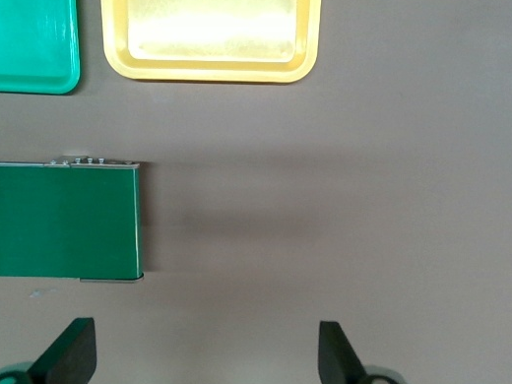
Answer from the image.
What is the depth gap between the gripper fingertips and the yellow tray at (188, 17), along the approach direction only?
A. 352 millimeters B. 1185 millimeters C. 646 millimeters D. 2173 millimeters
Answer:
A
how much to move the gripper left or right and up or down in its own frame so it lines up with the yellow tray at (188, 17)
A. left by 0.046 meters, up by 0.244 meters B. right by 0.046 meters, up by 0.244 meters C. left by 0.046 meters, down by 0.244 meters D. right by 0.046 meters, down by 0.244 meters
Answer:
A
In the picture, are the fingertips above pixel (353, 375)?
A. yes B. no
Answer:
A
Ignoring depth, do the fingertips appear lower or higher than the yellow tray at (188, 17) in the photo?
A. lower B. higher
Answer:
A
